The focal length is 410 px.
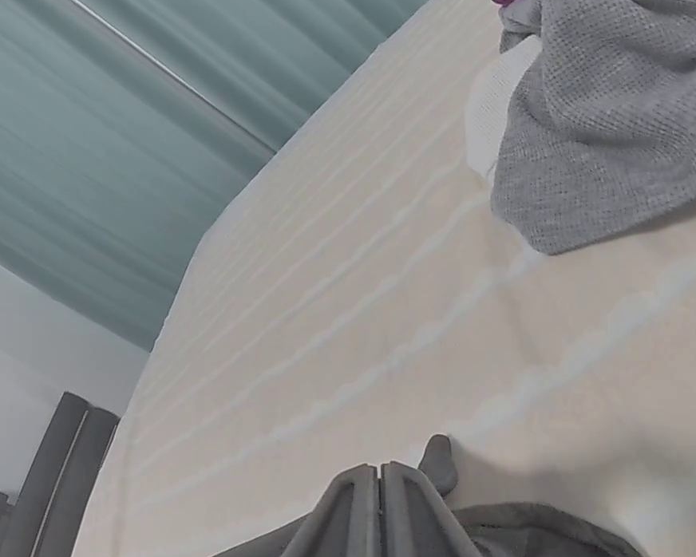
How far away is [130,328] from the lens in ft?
7.946

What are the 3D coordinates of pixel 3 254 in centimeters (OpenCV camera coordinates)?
(-202.3, -12.0, 201.7)

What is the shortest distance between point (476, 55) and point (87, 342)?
2.710 m

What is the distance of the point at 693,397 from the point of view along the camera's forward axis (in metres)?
0.128

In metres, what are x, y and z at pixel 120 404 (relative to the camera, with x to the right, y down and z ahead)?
(-1.411, 0.787, 2.337)

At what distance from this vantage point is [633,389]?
5.93 inches

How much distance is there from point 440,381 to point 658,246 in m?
0.143

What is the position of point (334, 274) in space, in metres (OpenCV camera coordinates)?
(-0.015, -0.005, 0.440)

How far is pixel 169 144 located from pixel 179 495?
1.471 meters

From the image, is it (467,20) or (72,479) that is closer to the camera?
(467,20)

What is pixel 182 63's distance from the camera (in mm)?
1339

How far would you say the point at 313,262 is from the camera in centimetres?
50.3

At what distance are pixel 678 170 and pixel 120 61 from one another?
1735 mm

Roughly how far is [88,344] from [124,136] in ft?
4.837

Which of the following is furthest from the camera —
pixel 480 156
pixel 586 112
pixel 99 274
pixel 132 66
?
pixel 99 274

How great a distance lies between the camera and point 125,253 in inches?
78.14

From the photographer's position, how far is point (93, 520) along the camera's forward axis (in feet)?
2.188

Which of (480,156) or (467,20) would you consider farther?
(467,20)

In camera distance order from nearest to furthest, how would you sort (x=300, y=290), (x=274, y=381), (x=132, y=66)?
(x=274, y=381), (x=300, y=290), (x=132, y=66)

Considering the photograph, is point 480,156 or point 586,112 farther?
point 480,156

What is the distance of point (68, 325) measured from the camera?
2.304 metres

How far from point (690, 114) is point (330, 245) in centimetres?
39.3

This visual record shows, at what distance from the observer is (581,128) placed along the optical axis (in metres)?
0.181
